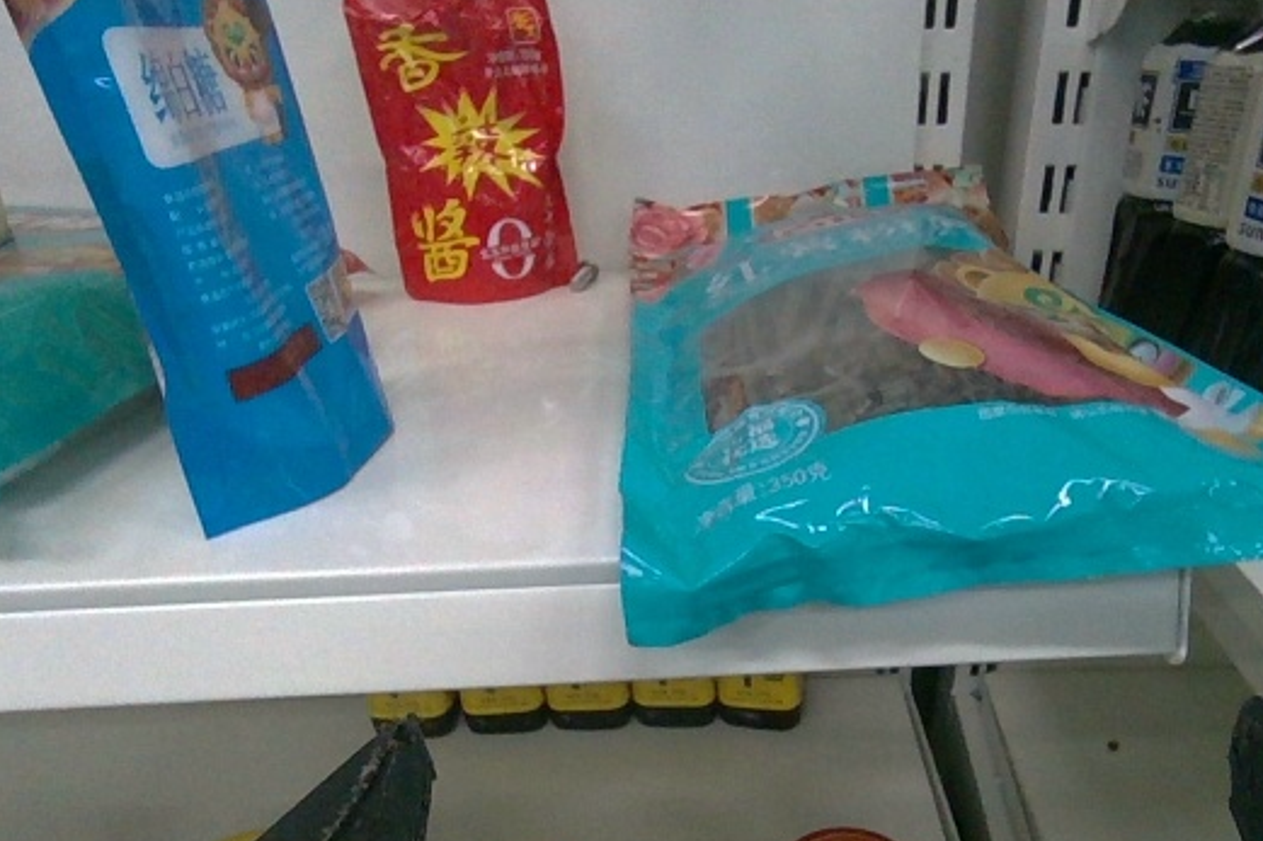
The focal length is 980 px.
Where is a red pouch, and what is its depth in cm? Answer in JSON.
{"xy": [459, 59], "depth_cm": 47.8}
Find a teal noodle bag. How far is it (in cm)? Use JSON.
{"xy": [158, 59], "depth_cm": 25.8}
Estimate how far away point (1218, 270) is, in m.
0.439
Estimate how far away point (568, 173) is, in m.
0.547
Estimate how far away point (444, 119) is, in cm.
48.7
